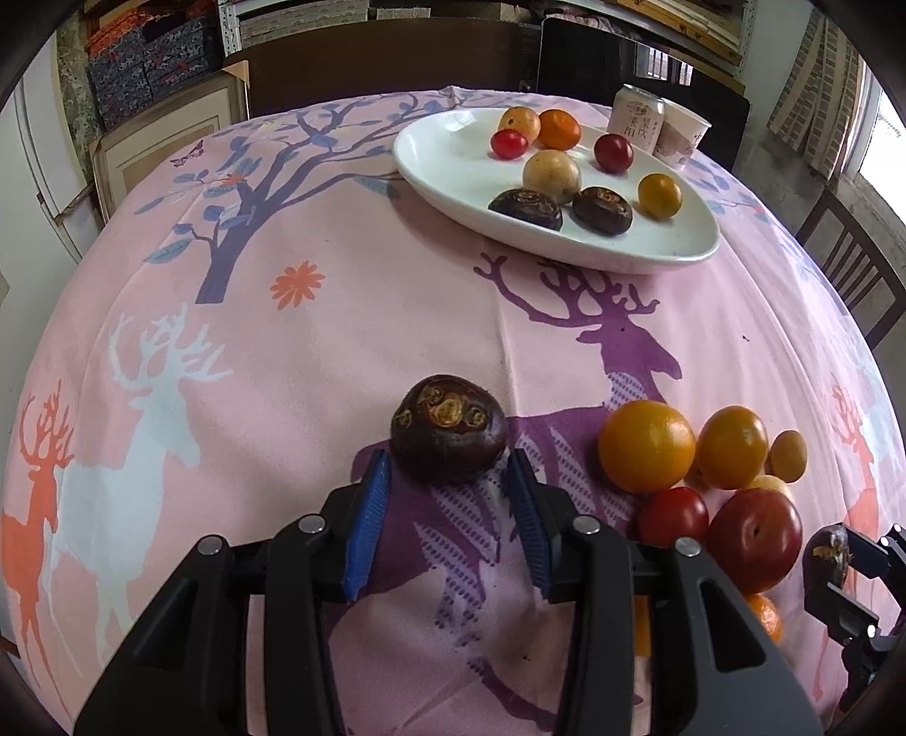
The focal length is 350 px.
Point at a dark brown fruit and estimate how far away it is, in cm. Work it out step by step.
Position in the image: (448, 430)
Endpoints: (418, 480), (477, 386)
Apparent size = sqrt((477 - 418)^2 + (480 - 386)^2) = 111 px
Actual size: about 3.9 cm
Depth = focal length * actual size / apparent size = 350 * 3.9 / 111 = 12.3 cm
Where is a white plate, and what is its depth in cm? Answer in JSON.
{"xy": [441, 154], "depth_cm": 24.2}
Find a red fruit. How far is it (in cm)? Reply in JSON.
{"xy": [674, 512], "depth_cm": 9.9}
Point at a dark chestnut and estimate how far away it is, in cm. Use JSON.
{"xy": [599, 208], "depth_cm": 18.9}
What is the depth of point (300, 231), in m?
0.199
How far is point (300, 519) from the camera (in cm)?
7.9
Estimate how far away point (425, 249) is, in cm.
18.9
